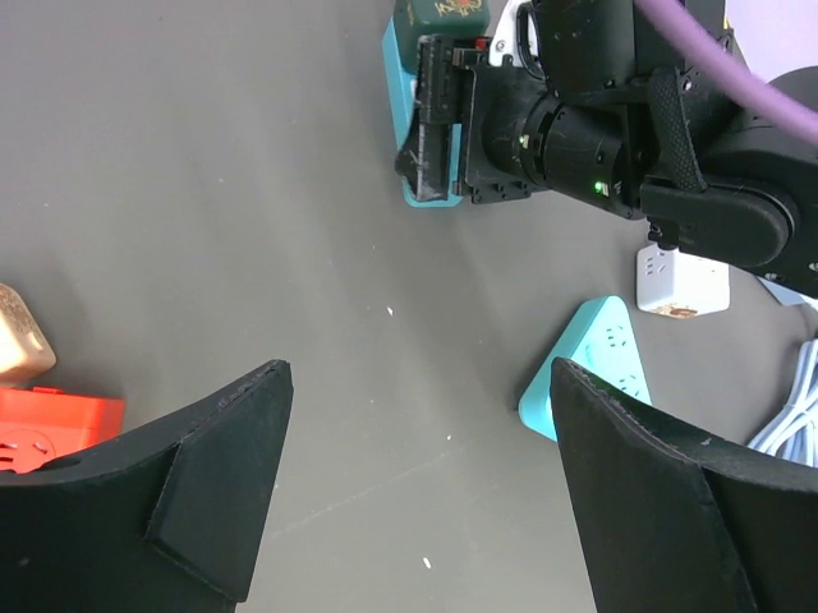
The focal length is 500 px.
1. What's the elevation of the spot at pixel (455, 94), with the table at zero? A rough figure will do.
0.12 m
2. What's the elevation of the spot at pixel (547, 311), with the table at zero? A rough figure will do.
0.00 m
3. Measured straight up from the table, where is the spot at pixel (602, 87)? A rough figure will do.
0.21 m
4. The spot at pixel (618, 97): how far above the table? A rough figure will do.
0.21 m
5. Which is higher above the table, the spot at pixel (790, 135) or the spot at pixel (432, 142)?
The spot at pixel (790, 135)
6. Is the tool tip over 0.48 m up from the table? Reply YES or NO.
NO
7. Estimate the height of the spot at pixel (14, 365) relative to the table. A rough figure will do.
0.05 m
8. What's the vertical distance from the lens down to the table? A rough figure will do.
0.37 m
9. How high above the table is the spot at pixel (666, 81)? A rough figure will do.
0.23 m
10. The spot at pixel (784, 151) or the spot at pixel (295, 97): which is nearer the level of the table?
The spot at pixel (295, 97)
